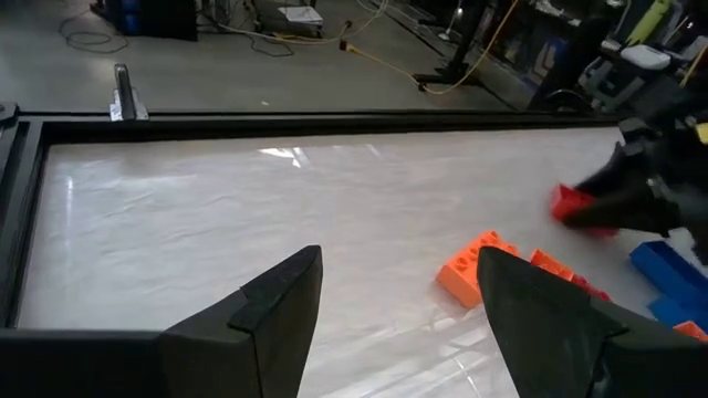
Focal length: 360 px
I want to know how far the spot at (553, 92) is from the camera. [m]
1.76 metres
Does the camera see the spot at (349, 287) from a shorter distance than the spot at (389, 38)?
yep
Quick one: depth of the spot at (100, 66) (m)?
1.67 metres
